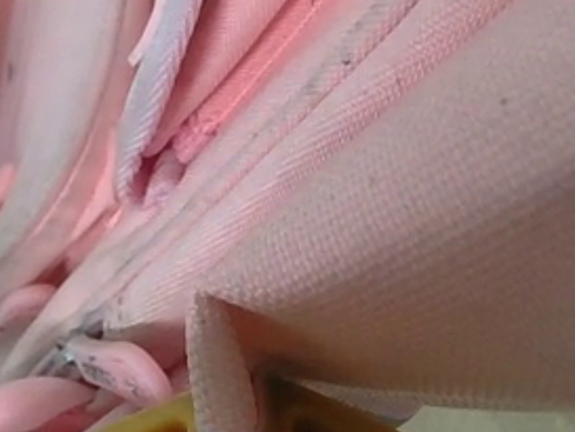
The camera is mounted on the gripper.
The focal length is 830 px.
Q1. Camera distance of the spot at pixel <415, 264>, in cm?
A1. That's 8 cm.

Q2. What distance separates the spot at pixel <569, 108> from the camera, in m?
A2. Roughly 0.07 m.

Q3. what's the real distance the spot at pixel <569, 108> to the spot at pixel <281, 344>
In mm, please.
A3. Close to 35 mm.

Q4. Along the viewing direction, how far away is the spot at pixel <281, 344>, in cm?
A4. Somewhere near 8 cm.

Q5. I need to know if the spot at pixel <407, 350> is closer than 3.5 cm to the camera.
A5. no

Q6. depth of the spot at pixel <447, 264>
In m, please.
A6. Depth: 0.08 m.

